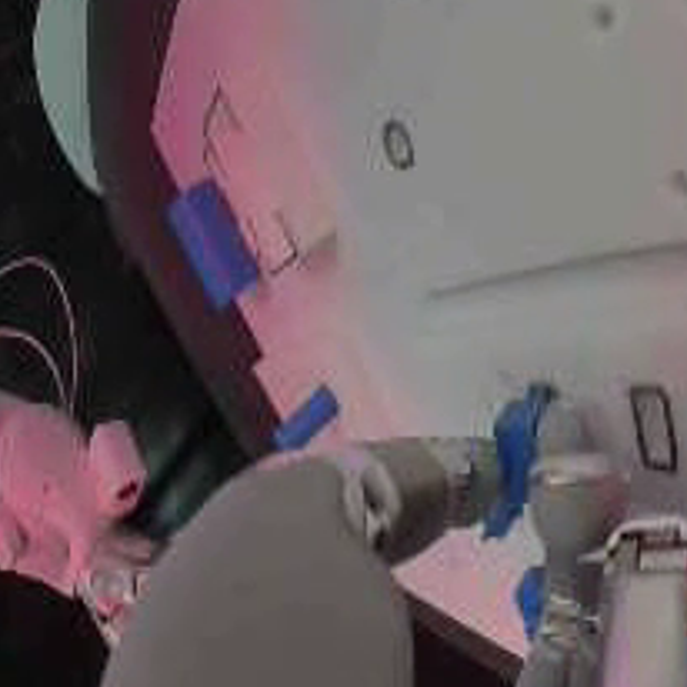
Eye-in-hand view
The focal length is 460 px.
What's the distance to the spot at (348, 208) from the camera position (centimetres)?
18.9
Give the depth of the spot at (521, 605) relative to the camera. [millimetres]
200
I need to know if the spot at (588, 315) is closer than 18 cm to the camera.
yes
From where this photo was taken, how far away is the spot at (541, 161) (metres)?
0.101
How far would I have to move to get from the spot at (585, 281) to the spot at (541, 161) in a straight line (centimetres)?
2.9
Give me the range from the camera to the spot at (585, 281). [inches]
4.4
